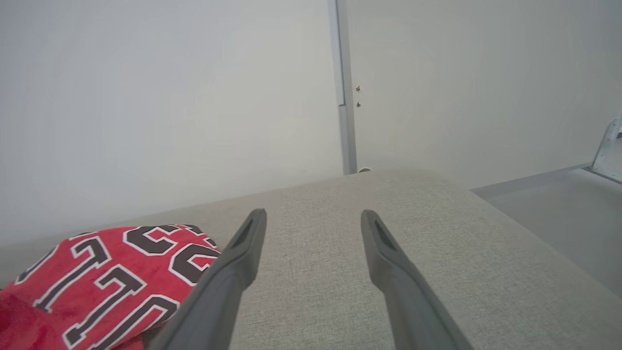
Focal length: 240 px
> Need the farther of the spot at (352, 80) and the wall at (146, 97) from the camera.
Farther: the spot at (352, 80)
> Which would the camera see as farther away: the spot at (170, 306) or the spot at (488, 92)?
The spot at (488, 92), it's more distant.
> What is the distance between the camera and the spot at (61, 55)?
Close to 410 millimeters.
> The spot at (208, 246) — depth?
It's about 249 millimeters away.
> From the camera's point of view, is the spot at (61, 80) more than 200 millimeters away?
Yep
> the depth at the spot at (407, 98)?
About 607 millimeters from the camera.
